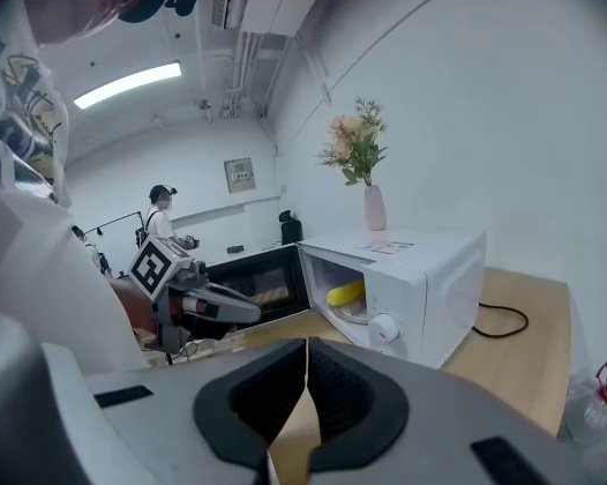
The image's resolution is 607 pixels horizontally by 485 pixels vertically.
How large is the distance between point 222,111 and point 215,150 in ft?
2.126

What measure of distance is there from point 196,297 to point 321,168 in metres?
1.739

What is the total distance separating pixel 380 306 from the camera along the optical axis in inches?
8.65

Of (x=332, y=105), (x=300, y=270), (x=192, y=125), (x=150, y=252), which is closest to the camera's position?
(x=150, y=252)

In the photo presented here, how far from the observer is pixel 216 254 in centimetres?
262.6

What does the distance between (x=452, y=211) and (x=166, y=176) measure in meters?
3.335

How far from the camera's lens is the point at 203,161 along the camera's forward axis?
95.56 inches

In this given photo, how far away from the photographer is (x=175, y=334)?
0.195 m

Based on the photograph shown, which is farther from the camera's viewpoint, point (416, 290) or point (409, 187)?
point (409, 187)

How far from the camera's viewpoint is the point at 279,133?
2.468 meters

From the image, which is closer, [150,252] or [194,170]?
[150,252]

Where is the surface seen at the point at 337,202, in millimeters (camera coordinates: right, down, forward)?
(315, -372, 1595)

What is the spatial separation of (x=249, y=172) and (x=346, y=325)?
2840mm

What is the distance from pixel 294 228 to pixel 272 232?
49.2 centimetres

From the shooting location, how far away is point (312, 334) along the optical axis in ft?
1.527

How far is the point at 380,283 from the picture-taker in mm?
212

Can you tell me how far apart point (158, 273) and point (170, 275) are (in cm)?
1.7

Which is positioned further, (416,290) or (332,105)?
(332,105)

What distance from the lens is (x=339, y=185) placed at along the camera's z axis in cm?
149.6

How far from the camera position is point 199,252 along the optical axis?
2.532m

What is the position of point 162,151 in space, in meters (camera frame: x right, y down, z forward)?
(-2.215, -1.442, 2.173)

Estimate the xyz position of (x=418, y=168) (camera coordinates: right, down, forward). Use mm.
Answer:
(600, -399, 788)

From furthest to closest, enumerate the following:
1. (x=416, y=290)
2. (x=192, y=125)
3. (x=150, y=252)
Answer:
(x=192, y=125)
(x=150, y=252)
(x=416, y=290)
